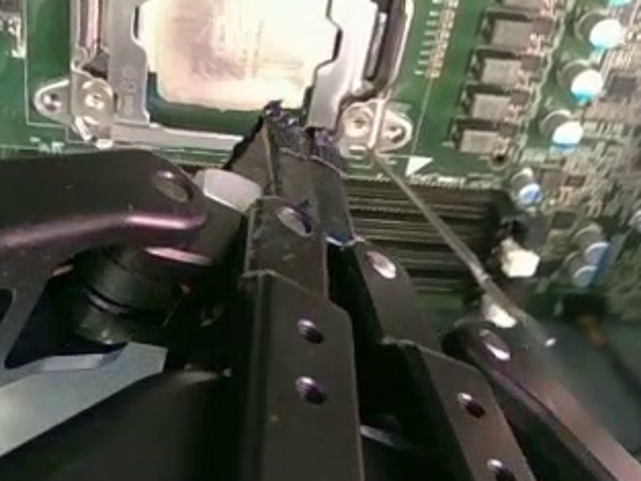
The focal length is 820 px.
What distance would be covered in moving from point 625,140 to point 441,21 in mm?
67

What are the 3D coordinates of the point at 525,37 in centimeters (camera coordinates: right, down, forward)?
(5.1, -5.1, 20.9)

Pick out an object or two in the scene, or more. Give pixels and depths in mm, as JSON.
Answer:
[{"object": "dull silver-grey square cpu", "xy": [238, 29], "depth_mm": 197}]

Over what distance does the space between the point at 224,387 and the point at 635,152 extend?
18.8 cm

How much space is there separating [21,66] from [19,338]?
12.7 cm

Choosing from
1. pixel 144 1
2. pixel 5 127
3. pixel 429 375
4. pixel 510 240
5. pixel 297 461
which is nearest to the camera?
pixel 297 461

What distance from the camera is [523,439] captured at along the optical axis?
11.1 centimetres

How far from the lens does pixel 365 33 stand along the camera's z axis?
20.3 cm

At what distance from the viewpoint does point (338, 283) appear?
12.4 centimetres

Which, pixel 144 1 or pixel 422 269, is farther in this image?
pixel 422 269

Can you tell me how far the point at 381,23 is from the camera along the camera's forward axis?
0.668 ft

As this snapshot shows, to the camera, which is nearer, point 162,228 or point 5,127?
point 162,228

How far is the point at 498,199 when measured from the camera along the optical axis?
0.24 m

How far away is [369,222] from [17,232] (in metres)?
0.17

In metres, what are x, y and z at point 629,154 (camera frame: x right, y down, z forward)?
(0.087, -0.025, 0.241)

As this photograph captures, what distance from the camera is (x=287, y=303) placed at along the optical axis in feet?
0.31

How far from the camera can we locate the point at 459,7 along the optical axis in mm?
208

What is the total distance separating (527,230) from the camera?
0.756ft
